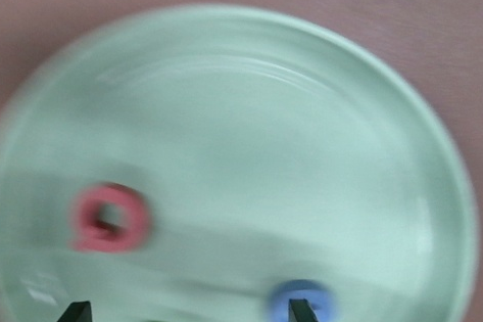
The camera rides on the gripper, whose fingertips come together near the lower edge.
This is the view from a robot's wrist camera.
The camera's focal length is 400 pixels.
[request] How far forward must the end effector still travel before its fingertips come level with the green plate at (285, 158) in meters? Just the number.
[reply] 0.011
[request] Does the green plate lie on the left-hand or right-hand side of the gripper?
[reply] right
